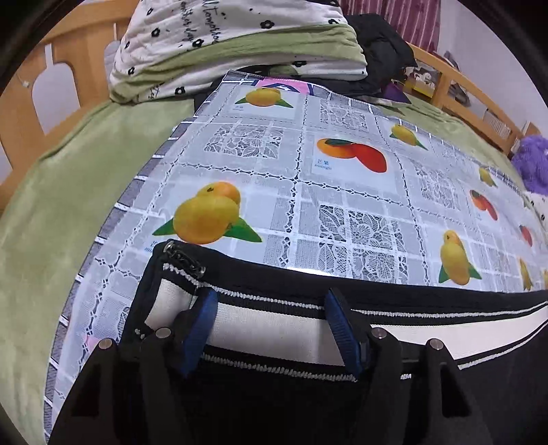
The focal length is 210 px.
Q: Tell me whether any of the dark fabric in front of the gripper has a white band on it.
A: Yes, it does.
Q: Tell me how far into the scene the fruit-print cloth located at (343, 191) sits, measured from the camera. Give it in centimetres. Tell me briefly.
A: Roughly 18.0 centimeters from the viewpoint.
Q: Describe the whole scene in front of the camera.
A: A grey cloth printed with fruit is spread over a green cover on what looks like a bed with a light wooden frame. Black fabric with a white band lies across the near side by the dark gripper fingers, and more fabric is piled at the far side.
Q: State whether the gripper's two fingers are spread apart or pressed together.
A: Spread apart.
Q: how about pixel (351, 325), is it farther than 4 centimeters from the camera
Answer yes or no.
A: Yes.
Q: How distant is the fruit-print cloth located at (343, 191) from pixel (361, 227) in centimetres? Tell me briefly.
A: I'd say 3.9 centimeters.
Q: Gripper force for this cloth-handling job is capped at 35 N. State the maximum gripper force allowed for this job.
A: The maximum gripper force allowed is 35 N.
